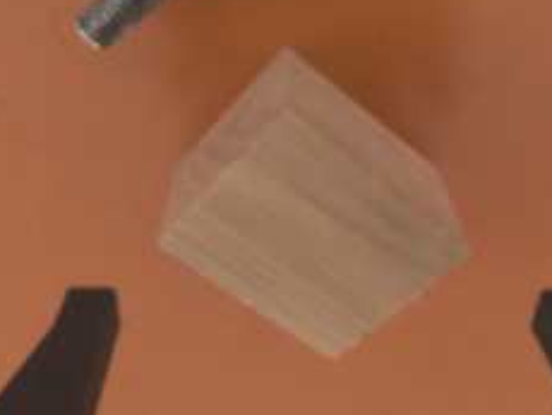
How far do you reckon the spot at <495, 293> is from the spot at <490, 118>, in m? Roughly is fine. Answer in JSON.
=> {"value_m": 0.05}
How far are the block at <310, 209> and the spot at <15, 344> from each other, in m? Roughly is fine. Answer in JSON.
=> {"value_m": 0.10}
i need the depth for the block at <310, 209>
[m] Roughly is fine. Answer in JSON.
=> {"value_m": 0.10}
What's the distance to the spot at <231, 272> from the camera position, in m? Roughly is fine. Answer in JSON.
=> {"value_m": 0.11}
